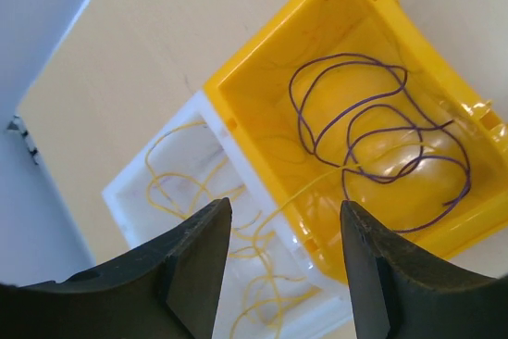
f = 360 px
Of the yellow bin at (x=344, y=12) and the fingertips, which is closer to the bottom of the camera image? the fingertips
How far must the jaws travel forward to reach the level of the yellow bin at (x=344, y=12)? approximately 14.0 cm
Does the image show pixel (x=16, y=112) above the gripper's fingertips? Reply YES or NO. YES
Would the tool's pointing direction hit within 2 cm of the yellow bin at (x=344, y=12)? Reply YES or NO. NO
